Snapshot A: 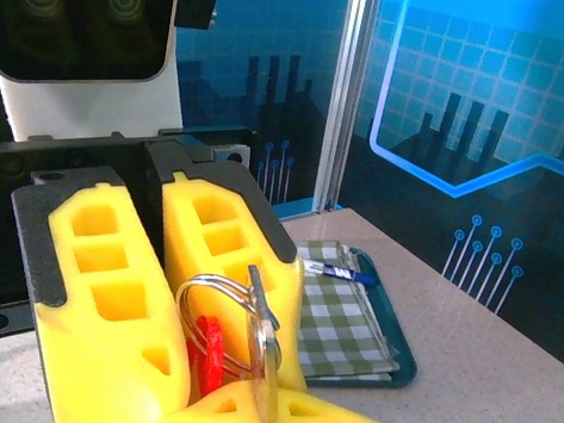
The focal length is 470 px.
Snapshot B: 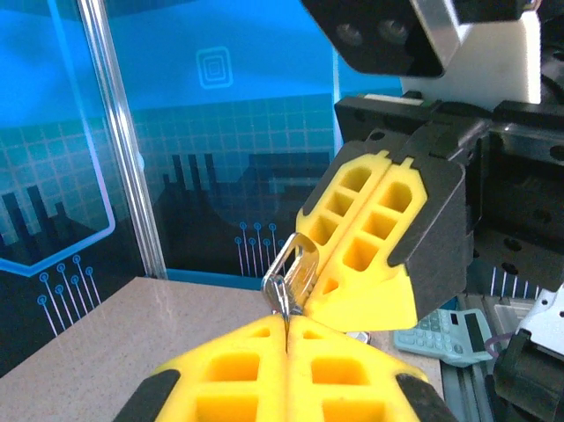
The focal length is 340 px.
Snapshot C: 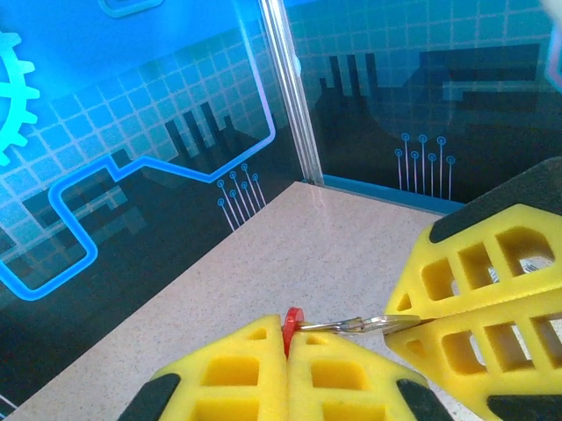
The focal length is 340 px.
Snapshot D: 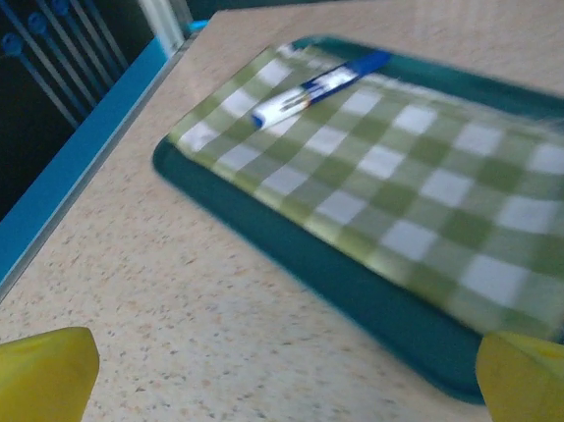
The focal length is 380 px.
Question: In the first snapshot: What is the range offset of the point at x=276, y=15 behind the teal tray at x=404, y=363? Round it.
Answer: ~18 centimeters

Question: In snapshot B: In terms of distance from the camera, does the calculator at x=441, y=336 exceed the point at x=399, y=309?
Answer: yep

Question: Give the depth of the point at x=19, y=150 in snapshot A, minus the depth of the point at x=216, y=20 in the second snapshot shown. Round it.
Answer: -53 centimeters

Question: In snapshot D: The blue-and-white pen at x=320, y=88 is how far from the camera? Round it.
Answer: ~32 centimeters

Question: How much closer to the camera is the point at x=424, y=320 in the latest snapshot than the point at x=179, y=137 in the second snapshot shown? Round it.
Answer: 58 centimeters

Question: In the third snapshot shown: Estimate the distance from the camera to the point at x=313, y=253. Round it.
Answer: ~68 centimeters

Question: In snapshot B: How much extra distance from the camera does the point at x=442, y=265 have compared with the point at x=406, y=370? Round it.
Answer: ~5 centimeters

